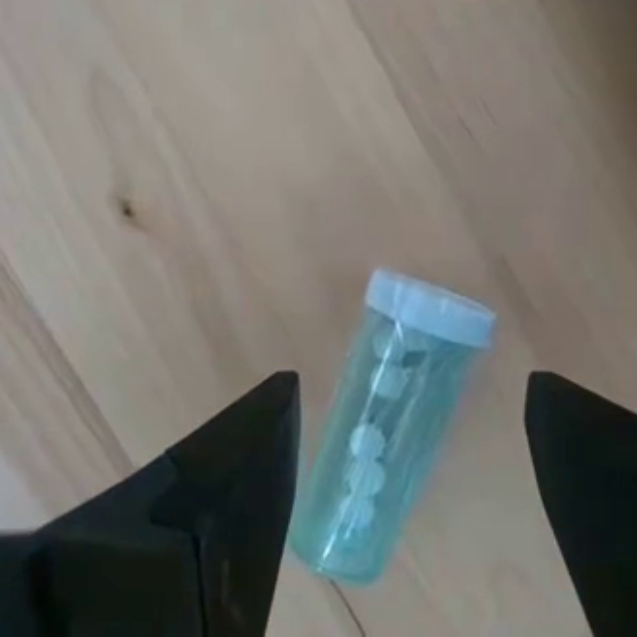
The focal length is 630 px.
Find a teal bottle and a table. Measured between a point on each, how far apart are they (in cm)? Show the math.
Teal bottle: at (384, 430), depth ≈ 13.4 cm
Table: at (2, 231), depth ≈ 14.0 cm
Gap in the image plane ≈ 9.5 cm
Depth gap = 14.0 - 13.4 = 0.6 cm
Straight-line distance = √(gap in the image plane² + depth gap²) = √(9.5² + 0.6²) = 9.5 cm
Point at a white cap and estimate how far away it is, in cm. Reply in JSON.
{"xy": [428, 308], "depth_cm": 12.6}
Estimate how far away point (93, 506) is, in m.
0.061
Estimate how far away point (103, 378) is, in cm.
14.5
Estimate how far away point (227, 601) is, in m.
0.065
